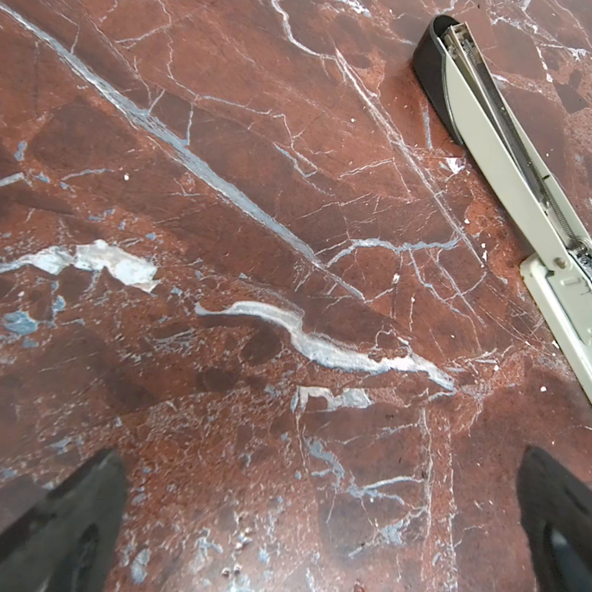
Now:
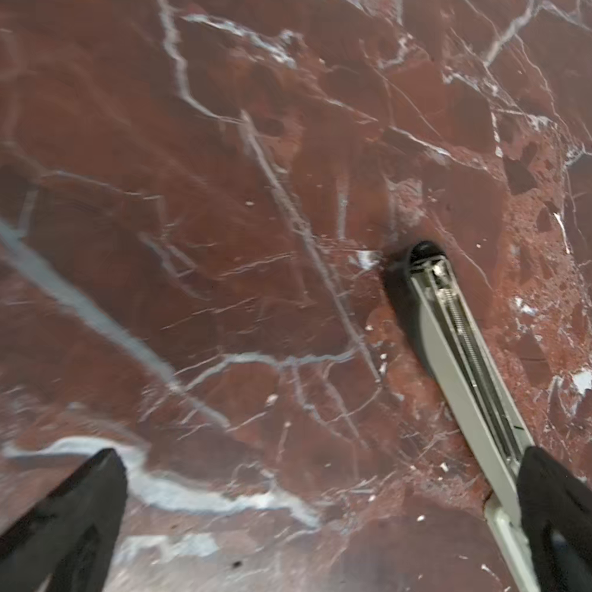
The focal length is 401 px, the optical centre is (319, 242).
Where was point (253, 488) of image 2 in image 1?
[393, 352]
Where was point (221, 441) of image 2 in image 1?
[360, 311]
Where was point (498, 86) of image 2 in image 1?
[537, 25]
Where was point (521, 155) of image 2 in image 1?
[568, 80]
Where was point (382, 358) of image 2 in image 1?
[483, 247]
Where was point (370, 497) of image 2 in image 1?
[494, 366]
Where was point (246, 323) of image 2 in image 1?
[366, 215]
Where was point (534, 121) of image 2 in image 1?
[574, 53]
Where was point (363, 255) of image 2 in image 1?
[450, 161]
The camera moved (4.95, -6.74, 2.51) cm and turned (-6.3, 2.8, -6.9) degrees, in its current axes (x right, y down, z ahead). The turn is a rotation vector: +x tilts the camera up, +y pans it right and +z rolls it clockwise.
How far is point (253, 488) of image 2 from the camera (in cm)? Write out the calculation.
Match in image 1: (393, 352)
Lens distortion: small, but non-square pixels can throw off triangulation
Depth by eye ~ 17.2 cm
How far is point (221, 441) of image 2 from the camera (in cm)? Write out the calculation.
Match in image 1: (360, 311)
Lens distortion: small, but non-square pixels can throw off triangulation
Depth by eye ~ 16.9 cm
